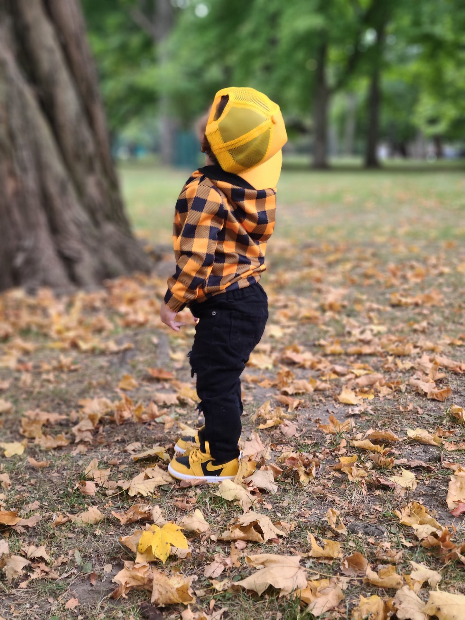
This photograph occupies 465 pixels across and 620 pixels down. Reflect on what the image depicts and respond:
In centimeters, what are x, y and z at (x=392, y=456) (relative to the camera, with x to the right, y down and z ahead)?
(75, 69, 271)

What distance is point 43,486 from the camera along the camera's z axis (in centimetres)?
282

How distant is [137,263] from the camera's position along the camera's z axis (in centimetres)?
673

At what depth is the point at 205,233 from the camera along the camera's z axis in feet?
7.57

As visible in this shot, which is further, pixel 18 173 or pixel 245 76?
pixel 245 76

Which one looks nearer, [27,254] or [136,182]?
[27,254]

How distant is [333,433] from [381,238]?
5684 millimetres

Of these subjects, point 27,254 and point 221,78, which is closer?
point 27,254

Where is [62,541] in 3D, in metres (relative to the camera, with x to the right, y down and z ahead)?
(-0.70, 0.96, 2.39)

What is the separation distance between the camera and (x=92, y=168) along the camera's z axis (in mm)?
6645

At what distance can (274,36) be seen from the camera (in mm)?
24609

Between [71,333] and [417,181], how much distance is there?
14.5 m

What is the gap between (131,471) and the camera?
2867mm

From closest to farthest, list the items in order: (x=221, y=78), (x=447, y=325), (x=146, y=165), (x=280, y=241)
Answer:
(x=447, y=325) < (x=280, y=241) < (x=221, y=78) < (x=146, y=165)

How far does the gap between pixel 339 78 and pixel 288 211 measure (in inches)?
645

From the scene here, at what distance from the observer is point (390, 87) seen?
1877 inches

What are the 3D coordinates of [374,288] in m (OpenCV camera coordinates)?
(1.38, -0.21, 5.59)

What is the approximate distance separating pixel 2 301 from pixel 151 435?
3.16 metres

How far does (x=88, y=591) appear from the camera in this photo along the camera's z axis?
2125 millimetres

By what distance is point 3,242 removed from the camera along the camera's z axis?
5.90m

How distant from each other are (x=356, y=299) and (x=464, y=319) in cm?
112

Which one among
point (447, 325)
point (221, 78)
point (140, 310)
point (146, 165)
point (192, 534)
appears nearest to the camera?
point (192, 534)

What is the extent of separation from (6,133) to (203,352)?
4.37 meters
